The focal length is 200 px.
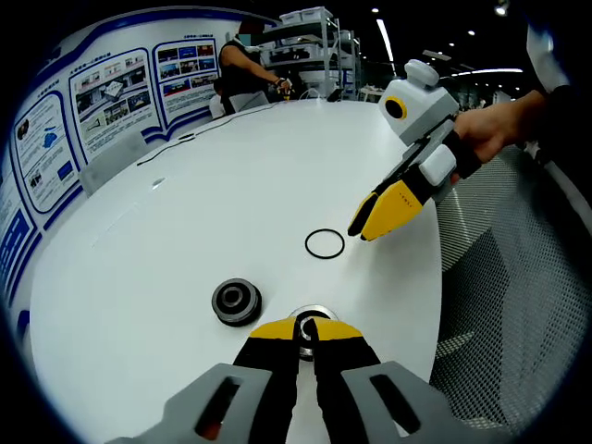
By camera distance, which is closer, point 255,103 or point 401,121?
point 401,121

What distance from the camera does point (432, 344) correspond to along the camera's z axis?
11.8 centimetres

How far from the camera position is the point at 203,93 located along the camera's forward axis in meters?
1.864

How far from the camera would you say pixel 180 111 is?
1.728m

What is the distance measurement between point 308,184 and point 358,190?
0.081 meters

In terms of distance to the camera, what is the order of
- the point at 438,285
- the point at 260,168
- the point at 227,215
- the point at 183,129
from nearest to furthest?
the point at 438,285 < the point at 227,215 < the point at 260,168 < the point at 183,129

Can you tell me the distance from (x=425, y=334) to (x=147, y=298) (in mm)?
293

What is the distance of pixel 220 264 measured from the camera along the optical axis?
0.205 meters

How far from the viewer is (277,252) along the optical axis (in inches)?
8.36

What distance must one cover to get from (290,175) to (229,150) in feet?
0.895

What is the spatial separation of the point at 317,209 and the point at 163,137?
2.377 meters

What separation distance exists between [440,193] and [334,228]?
5.09 inches

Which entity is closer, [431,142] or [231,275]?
[431,142]

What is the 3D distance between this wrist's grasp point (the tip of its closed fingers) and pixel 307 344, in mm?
25

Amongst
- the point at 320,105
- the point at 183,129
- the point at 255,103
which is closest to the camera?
the point at 320,105

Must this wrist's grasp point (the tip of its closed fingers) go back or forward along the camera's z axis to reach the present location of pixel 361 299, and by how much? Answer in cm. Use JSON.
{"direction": "forward", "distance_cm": 4.8}

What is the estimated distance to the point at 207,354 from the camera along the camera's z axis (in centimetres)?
12.9

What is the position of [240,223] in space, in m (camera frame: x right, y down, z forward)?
(-0.081, -0.005, 0.255)

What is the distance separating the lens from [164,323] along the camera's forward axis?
0.148 metres

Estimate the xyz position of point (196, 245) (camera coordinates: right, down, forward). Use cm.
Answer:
(-13.5, 2.4, 22.9)

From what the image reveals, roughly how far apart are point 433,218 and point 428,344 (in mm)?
180

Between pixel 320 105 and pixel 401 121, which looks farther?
pixel 320 105

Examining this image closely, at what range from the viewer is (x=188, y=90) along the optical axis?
165.5 centimetres

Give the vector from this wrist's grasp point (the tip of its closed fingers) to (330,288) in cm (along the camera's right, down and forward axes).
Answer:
(2.4, -0.2, 6.1)

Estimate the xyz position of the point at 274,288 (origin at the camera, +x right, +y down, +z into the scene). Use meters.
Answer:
(-0.025, 0.058, 0.180)

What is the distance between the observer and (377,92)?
4125 millimetres

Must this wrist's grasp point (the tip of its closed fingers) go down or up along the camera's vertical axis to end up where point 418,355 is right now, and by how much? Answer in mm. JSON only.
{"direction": "down", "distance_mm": 48}
